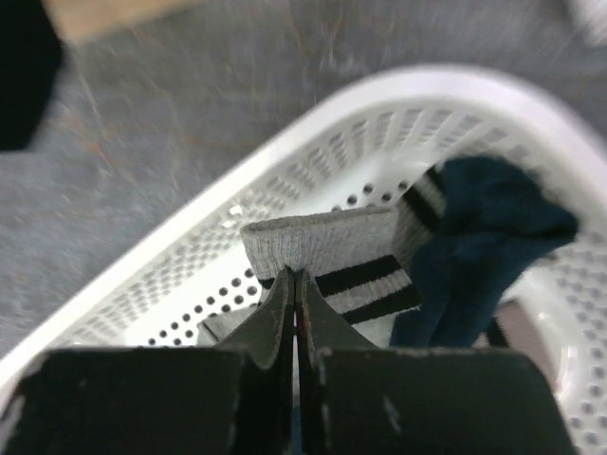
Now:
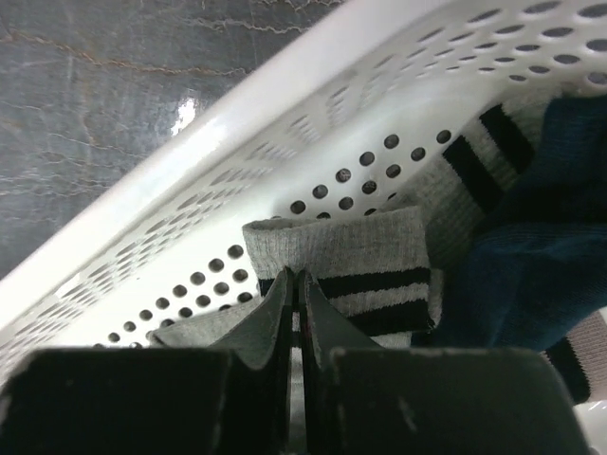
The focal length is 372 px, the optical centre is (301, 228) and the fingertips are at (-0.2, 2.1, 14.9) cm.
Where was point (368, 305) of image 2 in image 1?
[360, 299]
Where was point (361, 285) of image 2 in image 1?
[353, 279]
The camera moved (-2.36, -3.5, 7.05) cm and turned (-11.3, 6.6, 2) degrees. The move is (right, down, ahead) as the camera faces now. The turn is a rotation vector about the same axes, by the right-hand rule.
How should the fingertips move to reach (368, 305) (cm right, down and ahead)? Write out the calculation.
In image 1: (360, 299)
Lens distortion: small
Corrected for the turn = (360, 299) rotated by (11.3, -6.6, -2) degrees = (317, 223)
Shift in y = 223 − 305 = -82 px
Pixels from centre = 223 − 228 = -5 px
Depth = (focal length × move down − pixels from centre × move ahead) ÷ shift = (372 × (-3.5) − (-5) × 7.05) ÷ (-82) = (-1302 − (-35.25)) ÷ (-82) = -1266.75 ÷ (-82) = 15.4 cm
Right of the camera = (x − centre x) × depth ÷ focal length = (368 − 301) × 15.4 ÷ 372 = 2.8 cm
Down from the camera = (y − centre y) × depth ÷ focal length = (305 − 228) × 15.4 ÷ 372 = 3.2 cm
From the fingertips = (right, down, depth) − fingertips = (2.8, 3.2, 15.4) − (-0.2, 2.1, 14.9) = (3.0, 1.1, 0.5) cm
If I closed now, would that point be between the fingertips? maybe
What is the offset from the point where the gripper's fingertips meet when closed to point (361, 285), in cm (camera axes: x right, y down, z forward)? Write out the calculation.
In image 1: (353, 279)
Lens distortion: small
Corrected for the turn = (353, 279) rotated by (11.3, -6.6, -2) degrees = (310, 204)
Shift in y = 204 − 285 = -81 px
Pixels from centre = 204 − 228 = -24 px
Depth = (focal length × move down − pixels from centre × move ahead) ÷ shift = (372 × (-3.5) − (-24) × 7.05) ÷ (-81) = (-1302 − (-169.2)) ÷ (-81) = -1132.8 ÷ (-81) = 14.0 cm
Right of the camera = (x − centre x) × depth ÷ focal length = (361 − 301) × 14.0 ÷ 372 = 2.3 cm
Down from the camera = (y − centre y) × depth ÷ focal length = (285 − 228) × 14.0 ÷ 372 = 2.1 cm
From the fingertips = (right, down, depth) − fingertips = (2.3, 2.1, 14.0) − (-0.2, 2.1, 14.9) = (2.5, 0.0, -0.9) cm
If I closed now, would that point be between the fingertips? maybe
